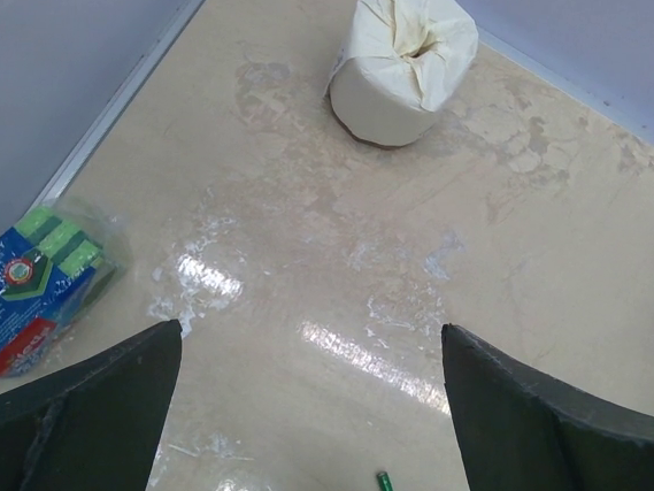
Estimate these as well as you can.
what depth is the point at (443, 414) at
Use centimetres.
42.9
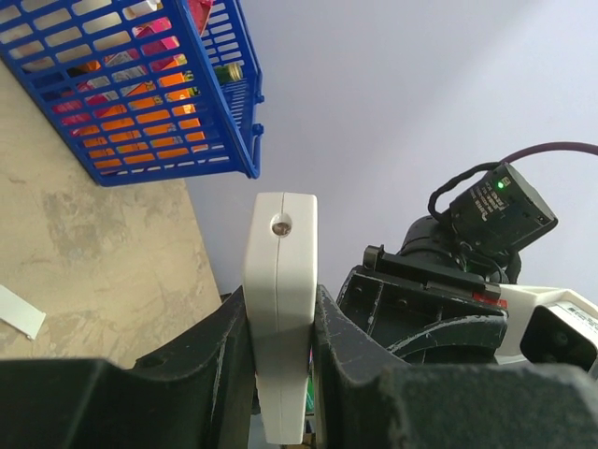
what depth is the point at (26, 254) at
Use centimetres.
33.7
